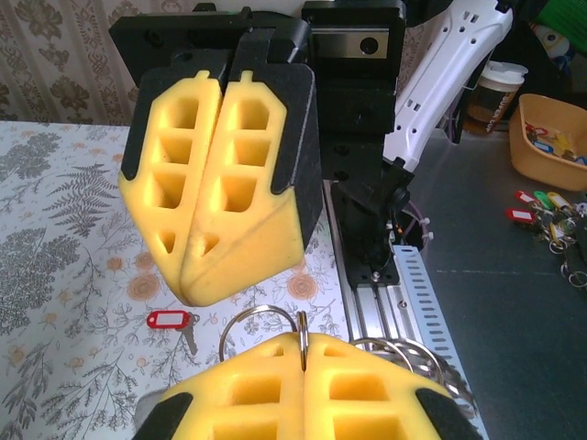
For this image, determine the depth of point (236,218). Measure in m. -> Estimated at 0.093 m.
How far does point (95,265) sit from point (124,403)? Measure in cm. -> 18.6 cm
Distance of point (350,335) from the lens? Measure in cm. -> Roughly 44.0 cm from the viewpoint.
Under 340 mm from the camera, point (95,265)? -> No.
